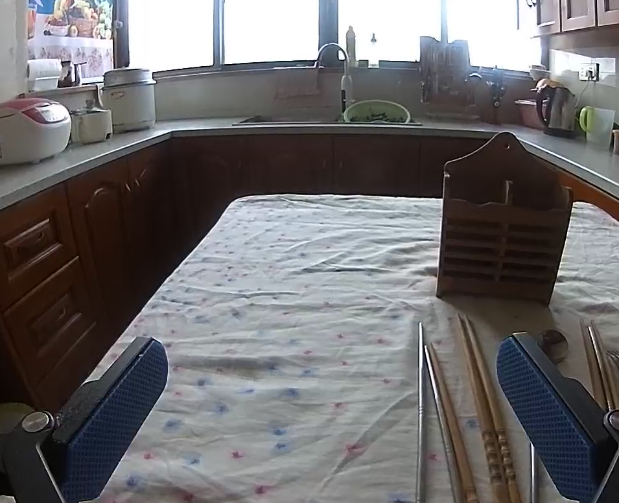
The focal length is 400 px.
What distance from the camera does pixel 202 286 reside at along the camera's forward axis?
478 mm

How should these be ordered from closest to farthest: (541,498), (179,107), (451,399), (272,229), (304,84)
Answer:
(541,498), (451,399), (272,229), (304,84), (179,107)

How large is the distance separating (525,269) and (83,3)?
2435 mm

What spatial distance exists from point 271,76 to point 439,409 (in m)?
2.05

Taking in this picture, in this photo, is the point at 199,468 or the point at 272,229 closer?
the point at 199,468

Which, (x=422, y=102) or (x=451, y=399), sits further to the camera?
(x=422, y=102)

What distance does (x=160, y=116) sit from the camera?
2.19 meters

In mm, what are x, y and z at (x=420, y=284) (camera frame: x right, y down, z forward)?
(133, 41, 472)

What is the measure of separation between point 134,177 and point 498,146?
4.316 ft

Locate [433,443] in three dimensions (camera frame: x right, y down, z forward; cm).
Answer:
(8.7, 13.9, 25.5)

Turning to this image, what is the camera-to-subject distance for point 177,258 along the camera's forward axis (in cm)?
181.1

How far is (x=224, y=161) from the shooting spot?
64.74 inches

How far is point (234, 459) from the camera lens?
0.25 meters

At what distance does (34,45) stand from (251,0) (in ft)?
4.19

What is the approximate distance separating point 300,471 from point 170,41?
255.0cm

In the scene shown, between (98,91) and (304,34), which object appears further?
(304,34)

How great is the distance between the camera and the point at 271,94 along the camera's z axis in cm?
204.1

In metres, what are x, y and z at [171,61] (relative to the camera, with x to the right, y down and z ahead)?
(-0.880, -1.170, 2.200)

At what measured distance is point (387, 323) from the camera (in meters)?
0.40

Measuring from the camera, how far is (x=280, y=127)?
1.56 metres

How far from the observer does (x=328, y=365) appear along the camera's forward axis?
13.57 inches

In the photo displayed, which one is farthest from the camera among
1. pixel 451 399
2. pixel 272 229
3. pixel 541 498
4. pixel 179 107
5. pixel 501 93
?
pixel 179 107

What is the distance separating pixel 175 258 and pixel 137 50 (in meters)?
1.46
